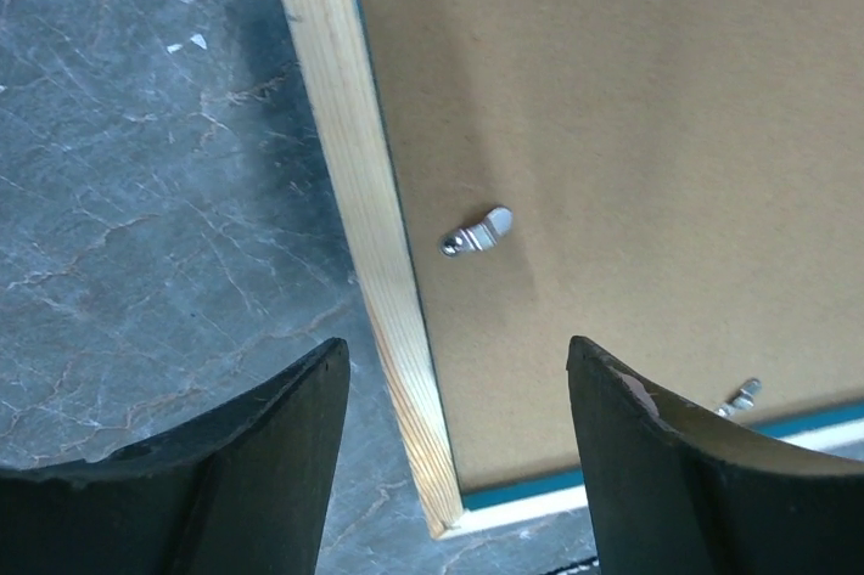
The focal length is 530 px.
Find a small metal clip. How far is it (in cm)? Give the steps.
Location: (467, 240)
Edge pixels: (444, 254), (511, 218)
Span in the image = √((511 − 444)² + (254 − 218)²) = 76 px
True span ≈ 2.4 cm
Distance = focal length × true span ÷ span in the image = 530 × 2.4 ÷ 76 = 16.7 cm
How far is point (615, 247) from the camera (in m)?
0.17
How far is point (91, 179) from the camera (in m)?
0.14
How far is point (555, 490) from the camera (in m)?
0.23
